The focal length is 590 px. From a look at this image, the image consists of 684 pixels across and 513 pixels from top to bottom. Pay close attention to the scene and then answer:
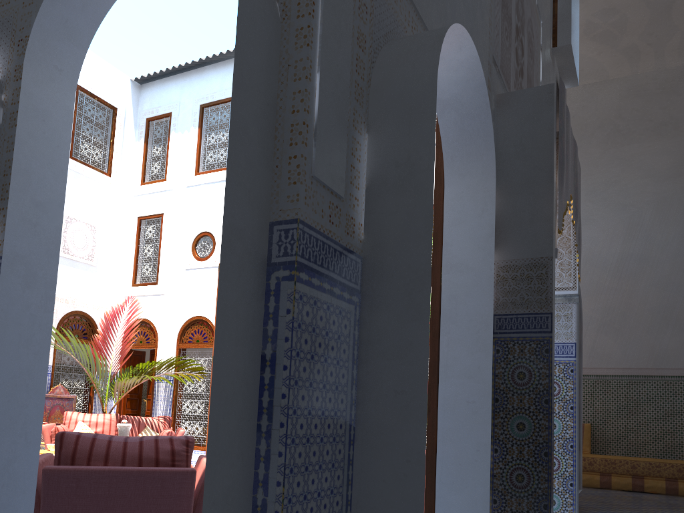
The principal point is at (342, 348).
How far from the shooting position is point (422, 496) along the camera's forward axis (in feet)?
4.32

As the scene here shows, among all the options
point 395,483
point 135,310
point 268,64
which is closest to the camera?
point 268,64

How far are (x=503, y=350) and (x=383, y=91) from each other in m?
1.54

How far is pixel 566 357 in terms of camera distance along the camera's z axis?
361cm

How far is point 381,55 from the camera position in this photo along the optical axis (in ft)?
5.08

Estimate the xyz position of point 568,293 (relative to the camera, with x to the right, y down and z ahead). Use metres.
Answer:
(1.40, -0.34, 3.62)

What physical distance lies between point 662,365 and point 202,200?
600cm

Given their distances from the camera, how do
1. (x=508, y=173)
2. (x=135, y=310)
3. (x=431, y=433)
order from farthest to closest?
(x=135, y=310) > (x=508, y=173) > (x=431, y=433)

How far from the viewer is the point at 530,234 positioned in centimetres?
273

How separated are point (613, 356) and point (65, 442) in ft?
21.6

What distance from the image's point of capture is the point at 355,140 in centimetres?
142

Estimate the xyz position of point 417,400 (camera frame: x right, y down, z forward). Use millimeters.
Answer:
(173, 119, 1348)

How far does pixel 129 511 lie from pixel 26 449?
104 cm

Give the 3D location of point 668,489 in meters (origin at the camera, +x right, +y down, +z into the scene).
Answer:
(3.46, 1.49, 6.19)

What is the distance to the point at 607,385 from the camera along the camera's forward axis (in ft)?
23.7

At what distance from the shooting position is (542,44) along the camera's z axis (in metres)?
4.19

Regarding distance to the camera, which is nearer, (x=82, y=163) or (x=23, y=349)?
(x=23, y=349)

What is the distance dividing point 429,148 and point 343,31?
33 centimetres

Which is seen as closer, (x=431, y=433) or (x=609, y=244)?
(x=431, y=433)

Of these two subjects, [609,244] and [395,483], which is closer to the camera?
[395,483]

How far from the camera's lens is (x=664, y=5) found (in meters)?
6.24

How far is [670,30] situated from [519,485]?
6514 millimetres

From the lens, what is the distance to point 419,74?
1446 mm
